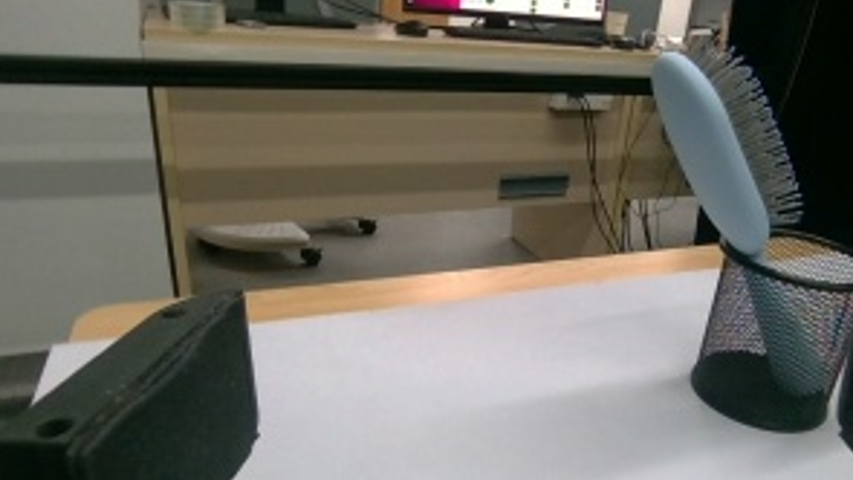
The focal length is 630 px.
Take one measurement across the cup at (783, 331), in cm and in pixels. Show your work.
Actual size ≈ 12.2 cm
Endpoints: (758, 425), (809, 238)
Size in the image = sqrt((809 - 758)^2 + (425 - 238)^2) = 194 px
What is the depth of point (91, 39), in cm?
117.1
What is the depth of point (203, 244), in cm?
208.0
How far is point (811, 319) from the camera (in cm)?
33.8
